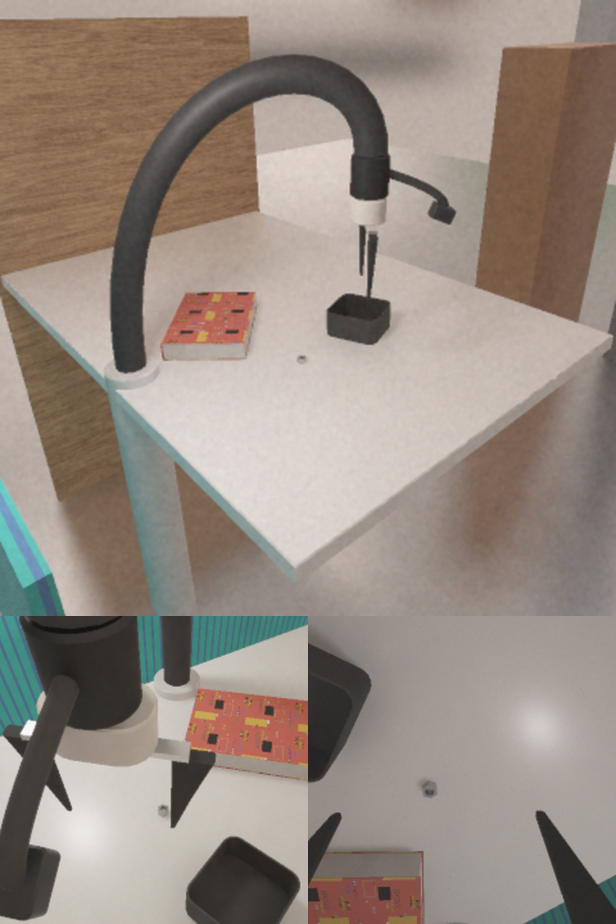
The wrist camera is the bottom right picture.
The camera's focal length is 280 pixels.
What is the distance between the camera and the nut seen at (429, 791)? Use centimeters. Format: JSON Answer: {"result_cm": 33.6}
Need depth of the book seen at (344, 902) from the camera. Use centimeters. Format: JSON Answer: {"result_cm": 38.9}
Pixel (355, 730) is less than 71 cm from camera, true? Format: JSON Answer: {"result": true}
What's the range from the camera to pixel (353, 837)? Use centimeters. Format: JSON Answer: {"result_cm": 37.6}
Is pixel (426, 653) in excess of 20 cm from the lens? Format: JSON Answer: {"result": true}
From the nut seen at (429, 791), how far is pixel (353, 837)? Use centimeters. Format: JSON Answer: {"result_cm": 11.6}
